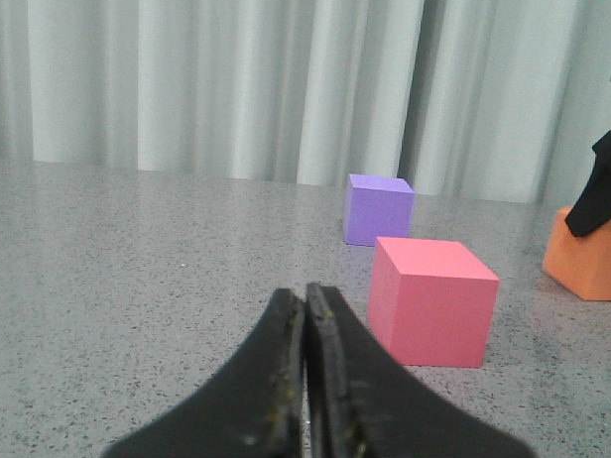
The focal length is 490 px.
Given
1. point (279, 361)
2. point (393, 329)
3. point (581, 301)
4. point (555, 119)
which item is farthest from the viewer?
point (555, 119)

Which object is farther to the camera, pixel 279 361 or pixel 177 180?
pixel 177 180

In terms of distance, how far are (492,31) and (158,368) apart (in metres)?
0.646

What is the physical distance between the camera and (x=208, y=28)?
2.188 feet

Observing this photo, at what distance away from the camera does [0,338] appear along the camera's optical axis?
0.287m

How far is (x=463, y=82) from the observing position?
0.690 meters

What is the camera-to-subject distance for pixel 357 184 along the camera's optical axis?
480 mm

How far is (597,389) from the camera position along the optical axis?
0.976ft

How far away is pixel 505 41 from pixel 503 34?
0.033 feet

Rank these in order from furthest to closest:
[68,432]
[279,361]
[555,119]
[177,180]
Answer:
[555,119] → [177,180] → [68,432] → [279,361]

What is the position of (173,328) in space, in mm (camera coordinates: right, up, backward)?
(-85, -64, -315)

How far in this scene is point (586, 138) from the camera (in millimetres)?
727

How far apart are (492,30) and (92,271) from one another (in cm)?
61.4

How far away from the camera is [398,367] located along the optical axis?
0.265 ft

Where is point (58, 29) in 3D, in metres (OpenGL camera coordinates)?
(-0.327, 0.264, -0.637)

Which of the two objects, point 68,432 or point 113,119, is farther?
point 113,119

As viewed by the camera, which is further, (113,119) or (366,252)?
(113,119)

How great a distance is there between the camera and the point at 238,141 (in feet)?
2.252

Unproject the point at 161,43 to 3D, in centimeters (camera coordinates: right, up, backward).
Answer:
(-19.4, 25.0, -64.6)

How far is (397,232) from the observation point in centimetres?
48.6

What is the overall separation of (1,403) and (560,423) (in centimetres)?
28.3

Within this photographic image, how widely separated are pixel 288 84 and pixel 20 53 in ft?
1.193

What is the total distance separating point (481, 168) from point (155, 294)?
560 millimetres
